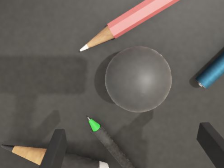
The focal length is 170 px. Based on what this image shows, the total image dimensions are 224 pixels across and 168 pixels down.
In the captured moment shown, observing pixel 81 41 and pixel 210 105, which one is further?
pixel 210 105

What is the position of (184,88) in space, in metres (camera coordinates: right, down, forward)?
(0.055, 0.004, 0.130)

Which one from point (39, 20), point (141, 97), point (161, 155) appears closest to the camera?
point (141, 97)

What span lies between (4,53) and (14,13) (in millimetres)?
29

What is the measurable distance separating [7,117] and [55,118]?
0.131ft

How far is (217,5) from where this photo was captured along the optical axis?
0.348 ft

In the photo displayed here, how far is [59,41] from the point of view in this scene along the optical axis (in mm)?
116

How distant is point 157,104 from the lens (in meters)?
0.10

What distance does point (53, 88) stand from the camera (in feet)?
0.43

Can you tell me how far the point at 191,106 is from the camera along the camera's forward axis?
136 millimetres

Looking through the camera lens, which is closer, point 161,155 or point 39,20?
point 39,20

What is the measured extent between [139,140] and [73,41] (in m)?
0.10

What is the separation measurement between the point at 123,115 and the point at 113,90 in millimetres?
53

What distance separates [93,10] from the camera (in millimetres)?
108

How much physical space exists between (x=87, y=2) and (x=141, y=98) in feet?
0.22

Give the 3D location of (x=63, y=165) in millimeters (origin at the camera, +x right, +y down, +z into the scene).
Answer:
(-41, 67, 142)

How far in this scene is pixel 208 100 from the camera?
5.27 inches

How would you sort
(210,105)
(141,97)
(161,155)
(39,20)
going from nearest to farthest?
(141,97) → (39,20) → (210,105) → (161,155)

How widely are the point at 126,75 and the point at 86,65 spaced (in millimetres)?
45

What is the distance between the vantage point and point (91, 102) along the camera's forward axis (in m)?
0.14

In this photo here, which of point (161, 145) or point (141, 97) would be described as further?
point (161, 145)

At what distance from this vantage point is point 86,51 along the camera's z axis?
11.9 centimetres

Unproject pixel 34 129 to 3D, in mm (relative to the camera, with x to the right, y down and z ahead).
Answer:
(-67, 39, 147)
